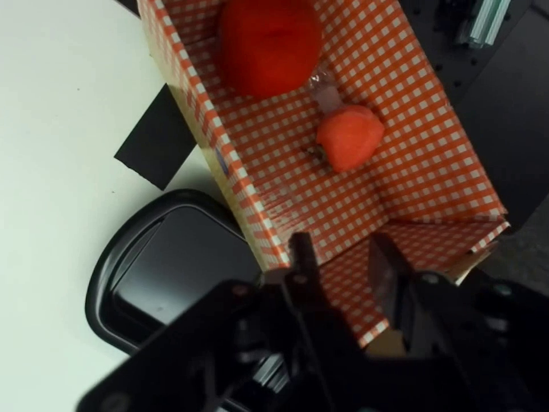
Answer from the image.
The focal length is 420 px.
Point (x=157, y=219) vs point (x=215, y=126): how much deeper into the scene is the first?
11.0cm farther.

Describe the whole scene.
A box with a red and white checked lining holds a large round red object and a smaller one that looks like a strawberry. A black tray with rounded corners sits beside it on a white surface. Dark gripper parts reach in from the bottom of the view.

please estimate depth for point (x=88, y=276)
36.5cm or so.

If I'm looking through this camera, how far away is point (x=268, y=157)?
About 35.8cm.

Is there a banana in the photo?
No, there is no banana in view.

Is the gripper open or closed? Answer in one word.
Open

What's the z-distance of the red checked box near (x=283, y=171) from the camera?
It's roughly 36.2cm from the lens.

